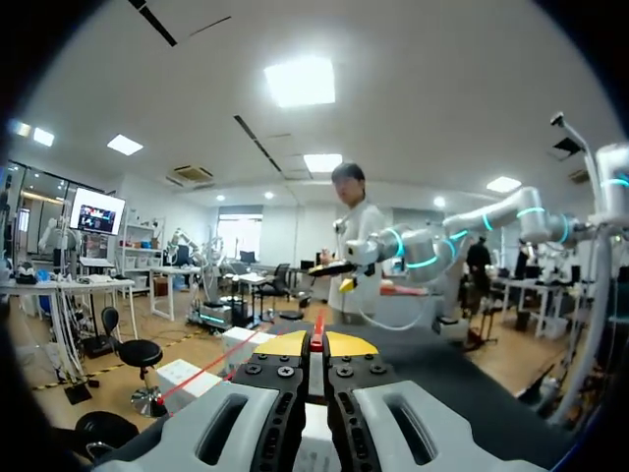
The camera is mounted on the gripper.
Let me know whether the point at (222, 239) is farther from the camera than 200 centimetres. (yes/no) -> Yes.
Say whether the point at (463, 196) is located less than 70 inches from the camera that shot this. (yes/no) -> No.
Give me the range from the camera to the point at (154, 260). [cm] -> 360.6
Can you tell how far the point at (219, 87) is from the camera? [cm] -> 143.1
